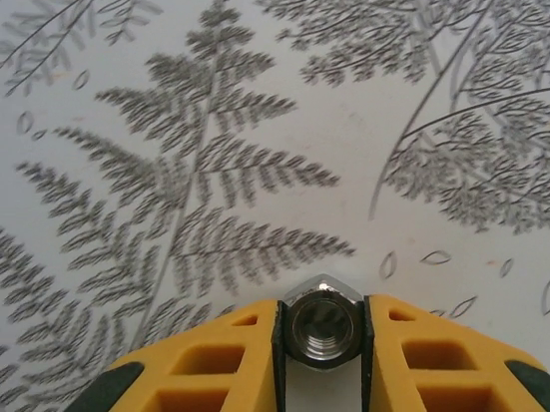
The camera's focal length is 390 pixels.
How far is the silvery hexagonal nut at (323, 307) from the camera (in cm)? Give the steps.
Actual size: about 2.1 cm
Opposite edges: (323, 274), (323, 369)
Size in pixels = 369 - 274 = 95 px
Distance = focal length * actual size / size in pixels = 390 * 2.1 / 95 = 8.6 cm
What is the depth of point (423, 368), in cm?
7.2
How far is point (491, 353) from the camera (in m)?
0.064
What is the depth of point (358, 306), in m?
0.087
